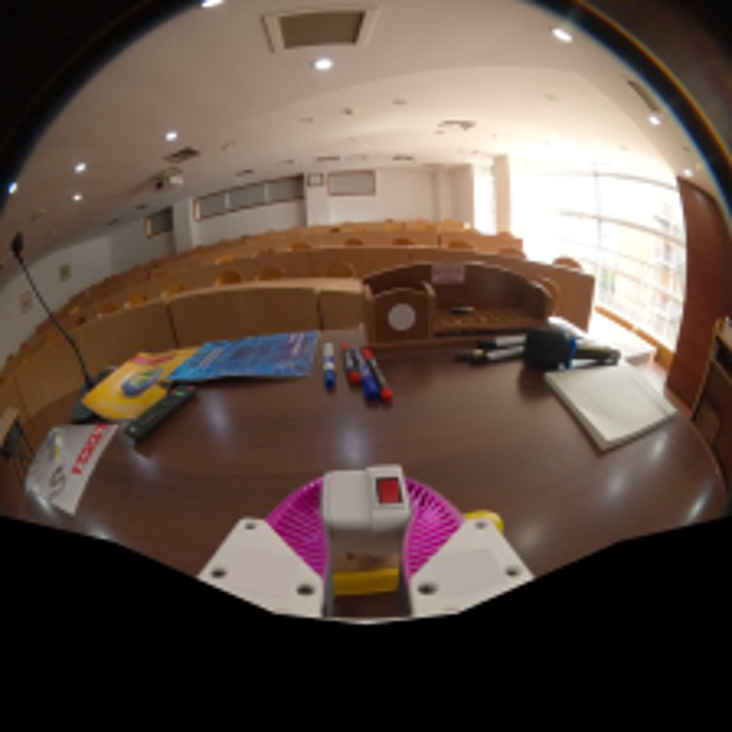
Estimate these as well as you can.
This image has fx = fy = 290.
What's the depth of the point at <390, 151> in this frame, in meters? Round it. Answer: I'd estimate 4.16 meters.
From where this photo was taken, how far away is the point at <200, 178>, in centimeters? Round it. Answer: 361 centimeters, roughly.
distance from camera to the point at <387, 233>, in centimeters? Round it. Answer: Maybe 350 centimeters.
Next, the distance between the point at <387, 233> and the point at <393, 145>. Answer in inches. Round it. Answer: I'd say 77 inches.
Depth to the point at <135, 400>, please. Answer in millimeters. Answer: That's 393 millimeters.
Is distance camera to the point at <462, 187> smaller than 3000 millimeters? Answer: no
